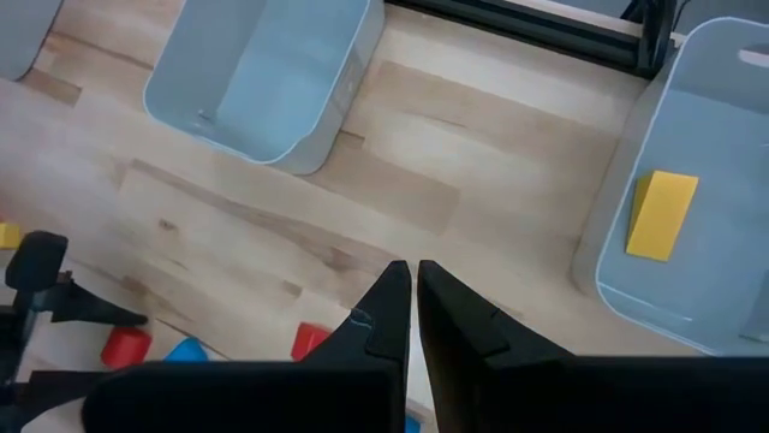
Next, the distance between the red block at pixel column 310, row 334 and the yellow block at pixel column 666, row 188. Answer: Best guess: 0.299 metres.
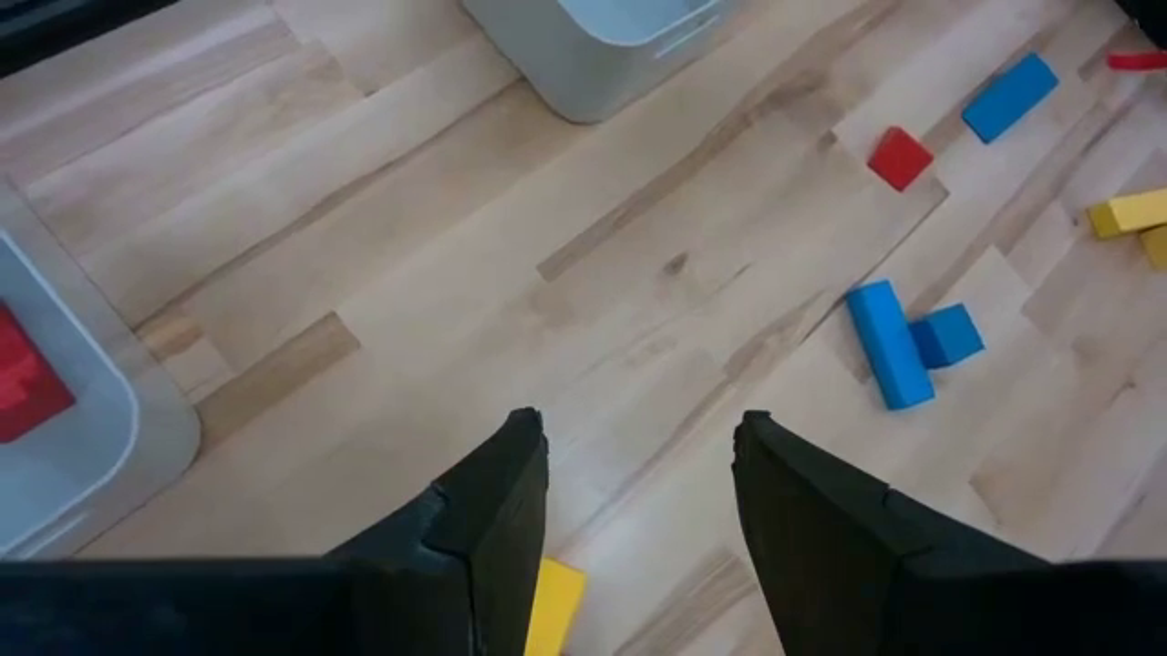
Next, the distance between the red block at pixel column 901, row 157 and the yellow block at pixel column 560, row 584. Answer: Best guess: 0.345 metres.
